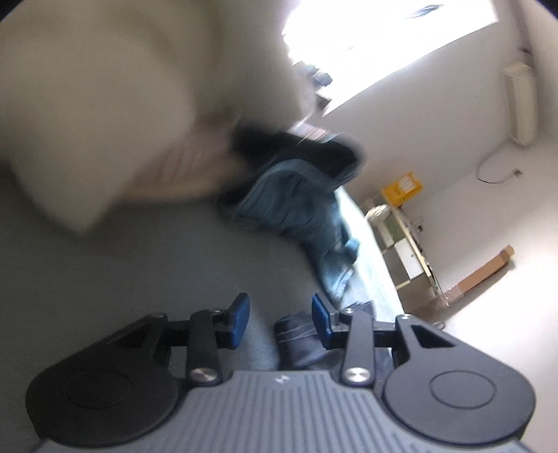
Operator: From this vantage point, how far off is the surface at (419, 210)? Use a full sentence.
Robot: From the lens, the surface at (419, 210) is about 2.070 meters away.
Operator: How long would a straight line from the surface at (278, 197) to the surface at (238, 178) be? Use a full sentence.
Robot: A string stretched from the surface at (278, 197) to the surface at (238, 178) would measure 0.043 meters.
Operator: what is distance of the surface at (213, 345) to the camera
Use a full sentence.
Robot: Measured from the camera, the surface at (213, 345) is 0.073 meters away.
Operator: Compute the depth of the surface at (278, 197) in camera coordinates. Use a full sentence.
Robot: The range from the camera to the surface at (278, 197) is 0.251 meters.
